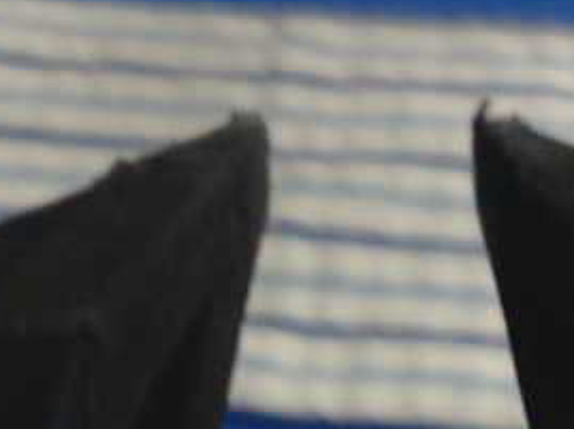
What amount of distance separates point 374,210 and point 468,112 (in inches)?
1.77

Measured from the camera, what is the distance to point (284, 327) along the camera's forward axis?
378 millimetres

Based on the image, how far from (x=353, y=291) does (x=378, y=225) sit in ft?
0.074

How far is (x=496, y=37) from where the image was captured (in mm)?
427

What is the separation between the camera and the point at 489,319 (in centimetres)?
37.5

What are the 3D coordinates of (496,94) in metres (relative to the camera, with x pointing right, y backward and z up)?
(0.064, -0.414, 0.037)

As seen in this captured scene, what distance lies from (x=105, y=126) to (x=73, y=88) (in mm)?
20

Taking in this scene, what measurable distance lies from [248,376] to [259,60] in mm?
109

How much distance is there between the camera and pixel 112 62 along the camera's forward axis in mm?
434

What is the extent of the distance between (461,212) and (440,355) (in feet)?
0.150

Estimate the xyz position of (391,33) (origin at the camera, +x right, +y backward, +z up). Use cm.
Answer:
(3.3, -43.1, 5.8)

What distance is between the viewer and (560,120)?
0.405 meters

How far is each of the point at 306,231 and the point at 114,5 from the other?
11.0 centimetres

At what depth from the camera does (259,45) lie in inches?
17.03

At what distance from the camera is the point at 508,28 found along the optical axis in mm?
428

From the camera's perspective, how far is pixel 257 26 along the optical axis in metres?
0.437

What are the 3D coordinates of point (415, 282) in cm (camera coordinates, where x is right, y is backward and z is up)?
(3.6, -38.2, -1.9)

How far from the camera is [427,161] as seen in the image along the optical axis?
0.403 m
